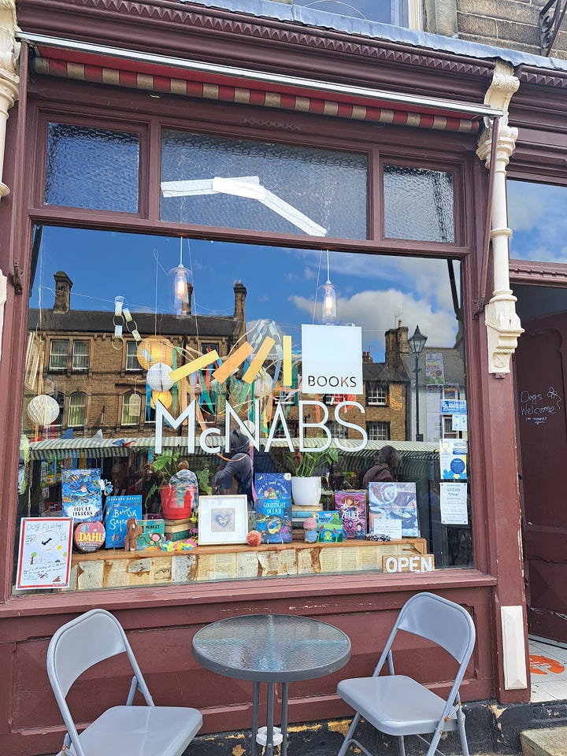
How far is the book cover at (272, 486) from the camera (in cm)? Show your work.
Edges: (253, 485), (291, 485)
True size ≈ 25.2 cm
Apparent size = 291 - 253 = 38 px
Focal length ≈ 560 px
Depth = focal length · true size / apparent size = 560 · 25.2 / 38 = 371.4 cm
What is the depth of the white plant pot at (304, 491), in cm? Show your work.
Edges: (291, 491), (321, 491)
True size ≈ 20.6 cm
Apparent size = 321 - 291 = 30 px
Depth = focal length · true size / apparent size = 560 · 20.6 / 30 = 384.5 cm
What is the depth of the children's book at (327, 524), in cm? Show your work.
Edges: (329, 510), (329, 542)
True size ≈ 21.3 cm
Apparent size = 542 - 510 = 32 px
Depth = focal length · true size / apparent size = 560 · 21.3 / 32 = 372.8 cm
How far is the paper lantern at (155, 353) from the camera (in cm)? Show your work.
Edges: (136, 353), (173, 353)
True size ≈ 24.5 cm
Apparent size = 173 - 136 = 37 px
Depth = focal length · true size / apparent size = 560 · 24.5 / 37 = 370.8 cm
